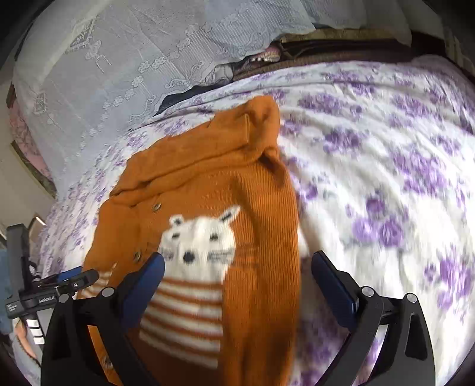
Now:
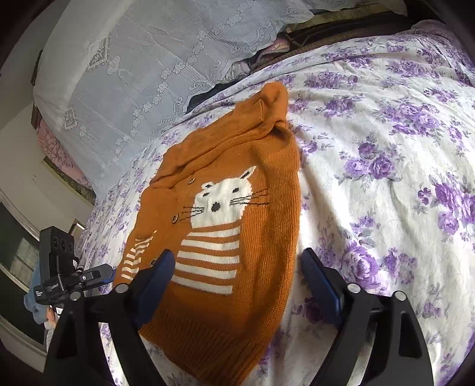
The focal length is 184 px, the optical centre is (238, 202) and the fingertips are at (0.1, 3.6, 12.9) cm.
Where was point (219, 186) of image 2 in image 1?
[192, 225]
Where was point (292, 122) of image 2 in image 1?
[284, 150]
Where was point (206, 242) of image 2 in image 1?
[178, 301]
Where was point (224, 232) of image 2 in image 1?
[201, 293]
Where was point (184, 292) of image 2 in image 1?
[155, 357]
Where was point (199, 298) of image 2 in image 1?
[177, 365]
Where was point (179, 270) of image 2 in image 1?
[147, 328]
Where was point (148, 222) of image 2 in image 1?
[107, 248]
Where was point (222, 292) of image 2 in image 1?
[205, 365]
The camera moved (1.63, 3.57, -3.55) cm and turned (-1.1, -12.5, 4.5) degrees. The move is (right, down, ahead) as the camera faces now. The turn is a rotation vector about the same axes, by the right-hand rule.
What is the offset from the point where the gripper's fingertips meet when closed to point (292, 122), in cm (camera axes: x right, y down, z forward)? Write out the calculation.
In image 1: (284, 150)
Lens distortion: too large to triangulate
Depth: about 21.0 cm
Right of the camera: about 6.8 cm
Down from the camera: about -10.0 cm
Offset = (right, down, depth) - fingertips = (6.8, -10.0, 21.0) - (0.1, 3.6, 12.9) = (6.7, -13.6, 8.1) cm
Between the fingers? no
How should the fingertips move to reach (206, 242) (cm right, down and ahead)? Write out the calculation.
In image 1: (178, 301)
Lens distortion: too large to triangulate
Depth: about 15.0 cm
Right of the camera: about -2.7 cm
Down from the camera: about 3.4 cm
Offset = (right, down, depth) - fingertips = (-2.7, 3.4, 15.0) - (0.1, 3.6, 12.9) = (-2.8, -0.2, 2.1) cm
Between the fingers? no
